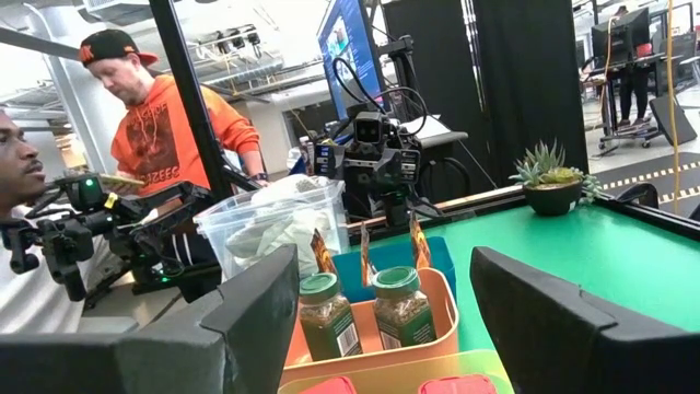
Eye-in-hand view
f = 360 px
In the wrist camera view, aligning the jaws with the lid at (395, 282) takes a move of 27 millimeters right and 129 millimeters down.
Depth-wise, along the approach, the blue tray at (389, 256) lies in front of the fingers by 382 millimeters.
The range from the camera to the lid at (395, 282) is 323 millimeters.
Measured sideways from the fingers, the position of the blue tray at (389, 256) is 44 millimeters right.
